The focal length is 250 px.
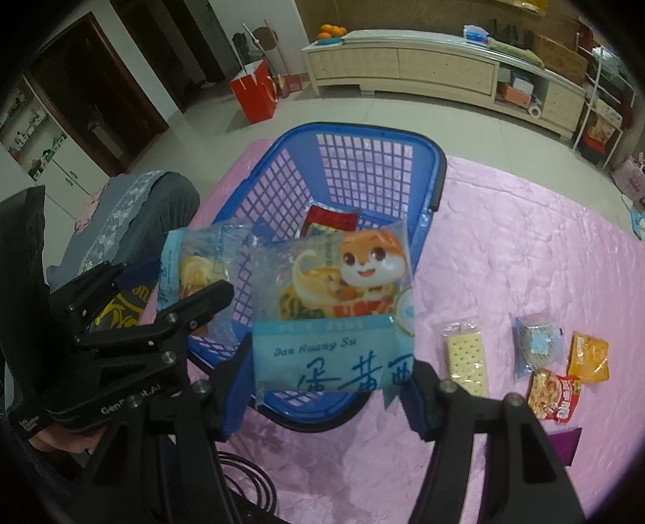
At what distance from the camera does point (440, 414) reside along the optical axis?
0.063 meters

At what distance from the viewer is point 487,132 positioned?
912 mm

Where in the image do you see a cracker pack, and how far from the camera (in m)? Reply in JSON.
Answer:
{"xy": [466, 359], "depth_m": 0.212}

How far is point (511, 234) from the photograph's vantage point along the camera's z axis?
0.265 m

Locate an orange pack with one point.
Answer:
[588,357]

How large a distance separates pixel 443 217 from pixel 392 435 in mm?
276

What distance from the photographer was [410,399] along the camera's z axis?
0.256ft

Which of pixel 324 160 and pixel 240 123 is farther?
pixel 240 123

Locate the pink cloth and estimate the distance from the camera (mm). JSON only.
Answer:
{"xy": [504, 250], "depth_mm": 260}

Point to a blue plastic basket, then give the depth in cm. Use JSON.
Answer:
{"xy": [282, 202], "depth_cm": 28.3}

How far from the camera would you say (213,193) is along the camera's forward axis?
0.437 metres

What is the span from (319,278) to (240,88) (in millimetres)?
1584

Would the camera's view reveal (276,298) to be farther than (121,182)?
No

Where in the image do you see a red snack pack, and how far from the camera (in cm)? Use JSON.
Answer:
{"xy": [331, 220], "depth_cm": 31.8}

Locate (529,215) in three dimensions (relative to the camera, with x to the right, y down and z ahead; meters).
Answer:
(0.311, -0.088, 0.267)

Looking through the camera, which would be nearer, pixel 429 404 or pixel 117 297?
pixel 429 404

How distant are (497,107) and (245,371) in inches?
64.30

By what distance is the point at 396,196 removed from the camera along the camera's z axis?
279 millimetres

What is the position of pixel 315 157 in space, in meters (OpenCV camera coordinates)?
(-0.011, -0.142, 0.279)

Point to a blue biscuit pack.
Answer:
(538,343)

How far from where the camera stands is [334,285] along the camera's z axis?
0.090 m

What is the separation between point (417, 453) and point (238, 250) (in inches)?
10.15

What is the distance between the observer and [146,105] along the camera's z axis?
161.8cm
